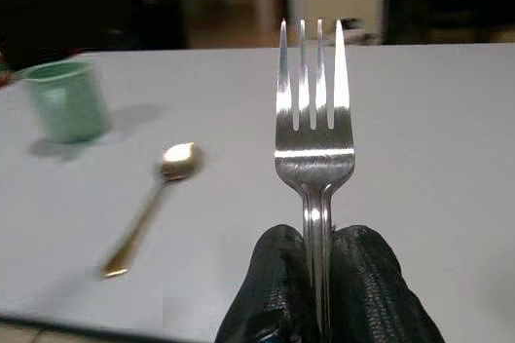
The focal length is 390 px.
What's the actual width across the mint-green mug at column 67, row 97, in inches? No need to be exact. About 3 inches, judging by the image.
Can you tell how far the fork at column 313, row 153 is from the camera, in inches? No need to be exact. Roughly 5 inches.
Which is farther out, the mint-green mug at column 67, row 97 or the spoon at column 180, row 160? The mint-green mug.
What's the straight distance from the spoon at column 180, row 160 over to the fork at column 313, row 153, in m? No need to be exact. About 0.27 meters apart.
